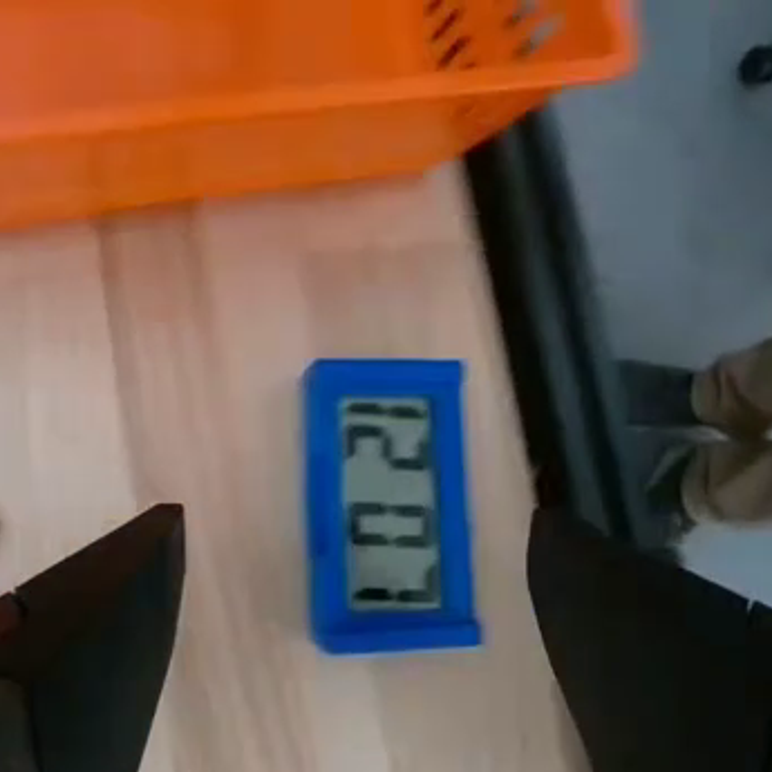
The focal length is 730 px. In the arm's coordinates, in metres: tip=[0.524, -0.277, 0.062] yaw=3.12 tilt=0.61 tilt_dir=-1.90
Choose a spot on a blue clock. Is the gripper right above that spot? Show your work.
Blue clock: at (392, 502)
Spot straight below the gripper: (275, 552)
Gap right in the picture ≈ 0.024 m
Gap up in the picture ≈ 0.011 m
Picture right, in the arm's axes = (cos(yaw), sin(yaw)) = (cos(3.12), sin(3.12)) = (-1.000, 0.022)
Picture up, in the arm's axes = (-sin(yaw), cos(yaw)) = (-0.022, -1.000)
Move = gap right · picture right + gap up · picture up = 0.024 · (-1.000, 0.022) + 0.011 · (-0.022, -1.000) = (-0.024, -0.010) m
New position = tip + move = (0.524, -0.277) + (-0.024, -0.010) = (0.500, -0.287) m
Length of the move = √((-0.024)² + (-0.010)²) = 0.026 m
Lined up (within 0.02 m)? 0.026 ≥ 0.02, so no
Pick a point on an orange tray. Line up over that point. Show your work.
Orange tray: at (124, 113)
Spot straight below the gripper: (275, 552)
Gap right in the picture ≈ -0.038 m
Gap up in the picture ≈ 0.071 m
Picture right, in the arm's axes = (cos(yaw), sin(yaw)) = (cos(3.12), sin(3.12)) = (-1.000, 0.022)
Picture up, in the arm's axes = (-sin(yaw), cos(yaw)) = (-0.022, -1.000)
Move = gap right · picture right + gap up · picture up = -0.038 · (-1.000, 0.022) + 0.071 · (-0.022, -1.000) = (0.036, -0.072) m
New position = tip + move = (0.524, -0.277) + (0.036, -0.072) = (0.560, -0.349) m
Length of the move = √(0.036² + (-0.072)²) = 0.080 m
Lined up before moving (within 0.02 m)? 0.080 ≥ 0.02, so no
